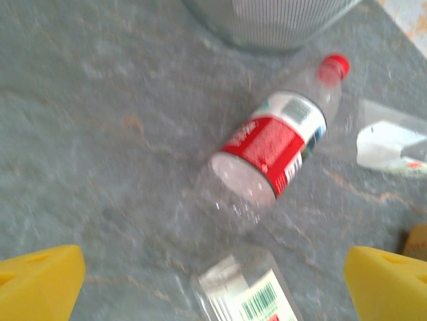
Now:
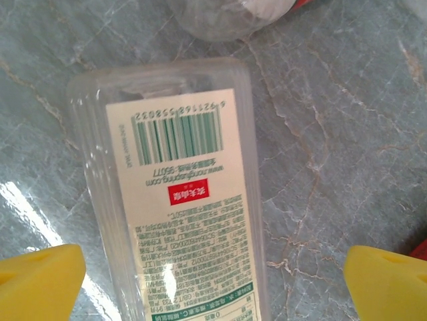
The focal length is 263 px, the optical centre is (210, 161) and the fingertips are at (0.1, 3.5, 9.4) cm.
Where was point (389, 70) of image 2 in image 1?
[325, 186]
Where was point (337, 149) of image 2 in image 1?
[318, 245]
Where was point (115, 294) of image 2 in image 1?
out of view
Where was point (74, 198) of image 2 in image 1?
out of view
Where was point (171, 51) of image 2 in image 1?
[213, 234]
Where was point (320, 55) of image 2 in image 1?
[287, 198]
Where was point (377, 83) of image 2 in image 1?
[323, 196]
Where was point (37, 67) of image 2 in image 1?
[150, 274]
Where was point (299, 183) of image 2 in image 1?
[306, 274]
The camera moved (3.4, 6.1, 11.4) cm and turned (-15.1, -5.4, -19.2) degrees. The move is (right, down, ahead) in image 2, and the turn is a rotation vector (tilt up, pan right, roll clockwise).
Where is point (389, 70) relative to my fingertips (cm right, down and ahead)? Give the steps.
In image 1: (325, 186)
Lens distortion: small
With the camera's turn undone = (325, 186) rotated by (15.1, 5.4, 19.2) degrees = (351, 159)
Parallax in y = 159 - 70 = 89 px
Pixels from centre = 159 - 161 = -2 px
Depth = (focal length × move down - pixels from centre × move ahead) / parallax = (263 × 6.1 - (-2) × 11.4) / 89 = (1604.3 - (-22.8)) / 89 = 1627.1 / 89 = 18.3 cm
Right of the camera = (x - centre x) × depth / focal length = (389 - 210) × 18.3 / 263 = 12.5 cm
Down from the camera = (y - centre y) × depth / focal length = (70 - 161) × 18.3 / 263 = -6.3 cm
From the fingertips = (right, down, depth) - fingertips = (12.5, -6.3, 18.3) - (0.1, 3.5, 9.4) = (12.4, -9.8, 8.9) cm
Would closing now pinch that exact spot? no
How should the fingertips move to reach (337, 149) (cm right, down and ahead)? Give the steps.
In image 1: (318, 245)
Lens distortion: small
With the camera's turn undone = (318, 245) rotated by (15.1, 5.4, 19.2) degrees = (318, 209)
Parallax in y = 209 - 149 = 60 px
Pixels from centre = 209 - 161 = 48 px
Depth = (focal length × move down - pixels from centre × move ahead) / parallax = (263 × 6.1 - 48 × 11.4) / 60 = (1604.3 - 547.2) / 60 = 1057.1 / 60 = 17.6 cm
Right of the camera = (x - centre x) × depth / focal length = (337 - 210) × 17.6 / 263 = 8.5 cm
Down from the camera = (y - centre y) × depth / focal length = (149 - 161) × 17.6 / 263 = -0.8 cm
From the fingertips = (right, down, depth) - fingertips = (8.5, -0.8, 17.6) - (0.1, 3.5, 9.4) = (8.4, -4.3, 8.2) cm
Would closing now pinch that exact spot? no
